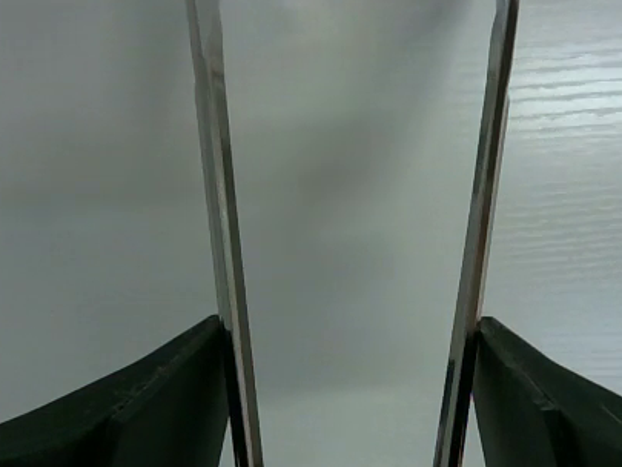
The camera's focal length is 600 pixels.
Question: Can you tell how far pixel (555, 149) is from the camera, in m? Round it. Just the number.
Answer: 0.19

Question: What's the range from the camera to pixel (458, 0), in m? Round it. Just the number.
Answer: 0.18

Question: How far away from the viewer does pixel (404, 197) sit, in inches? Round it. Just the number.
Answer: 8

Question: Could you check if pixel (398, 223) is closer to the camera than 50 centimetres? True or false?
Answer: true

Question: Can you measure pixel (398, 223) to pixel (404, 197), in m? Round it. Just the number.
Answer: 0.01

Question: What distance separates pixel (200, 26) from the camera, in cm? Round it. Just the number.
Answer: 19

